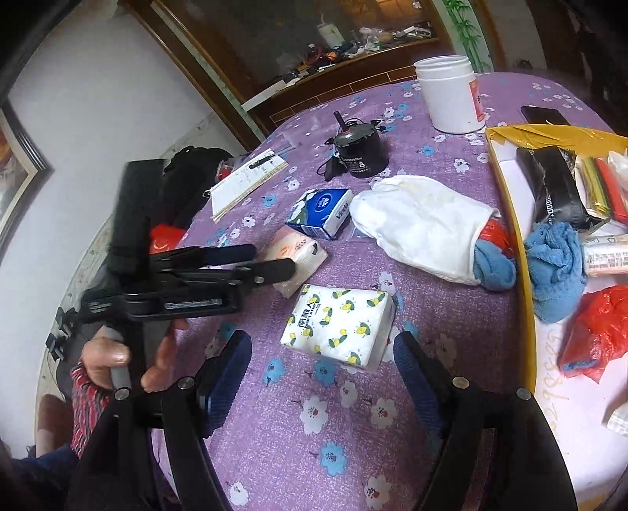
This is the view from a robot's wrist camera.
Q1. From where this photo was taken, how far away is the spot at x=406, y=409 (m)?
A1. It's roughly 0.123 m from the lens.

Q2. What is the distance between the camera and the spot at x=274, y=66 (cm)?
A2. It's roughly 110.7 cm from the lens.

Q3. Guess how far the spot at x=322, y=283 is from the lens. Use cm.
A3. It's roughly 21.9 cm from the lens.

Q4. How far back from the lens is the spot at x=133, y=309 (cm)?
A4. 12.0 cm, roughly.

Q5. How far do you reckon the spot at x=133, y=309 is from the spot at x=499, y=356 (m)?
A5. Close to 0.232 m.

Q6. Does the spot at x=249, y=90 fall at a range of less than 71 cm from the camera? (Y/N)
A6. N.

